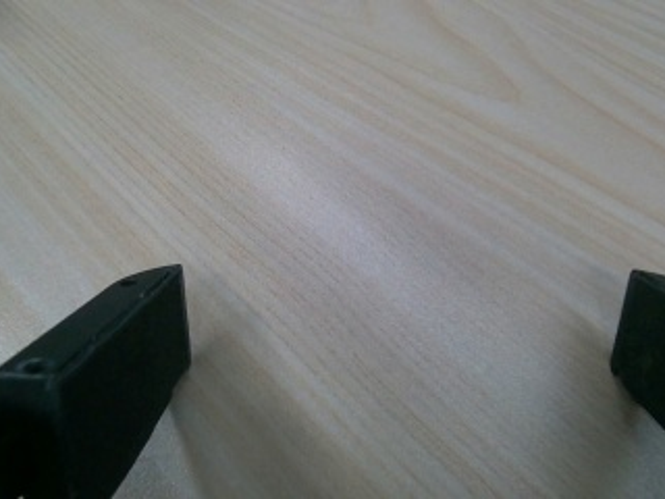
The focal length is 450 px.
Input: Find the depth of the surface at 92,100.
A. 21mm
B. 73mm
C. 137mm
D. 39mm
Output: C
Input: Tell me the distance from the viewpoint to the surface at 639,140.
A. 617mm
B. 360mm
C. 123mm
D. 210mm
Output: C
Input: Find the distance between the surface at 213,443 and the camera.
A. 375mm
B. 92mm
C. 46mm
D. 186mm
Output: B
Input: Taking 200mm as the threshold, is the surface at 424,281 beyond it from the camera?
A. No
B. Yes
Output: A
